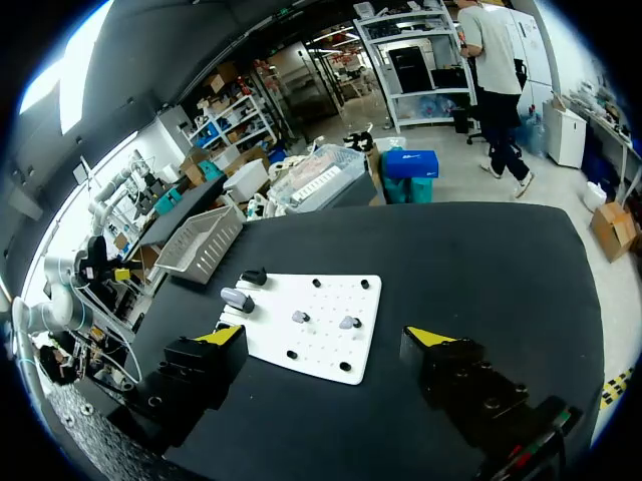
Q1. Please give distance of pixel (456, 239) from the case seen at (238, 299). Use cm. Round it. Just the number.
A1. 37

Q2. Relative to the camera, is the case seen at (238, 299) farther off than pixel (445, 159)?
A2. No.

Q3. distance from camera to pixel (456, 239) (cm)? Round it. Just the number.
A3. 29

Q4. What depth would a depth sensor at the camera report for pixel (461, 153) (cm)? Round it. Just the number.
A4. 171

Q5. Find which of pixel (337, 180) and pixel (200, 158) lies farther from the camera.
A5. pixel (200, 158)

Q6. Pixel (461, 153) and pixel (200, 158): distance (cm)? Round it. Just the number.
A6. 373

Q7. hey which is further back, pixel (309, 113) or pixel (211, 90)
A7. pixel (309, 113)

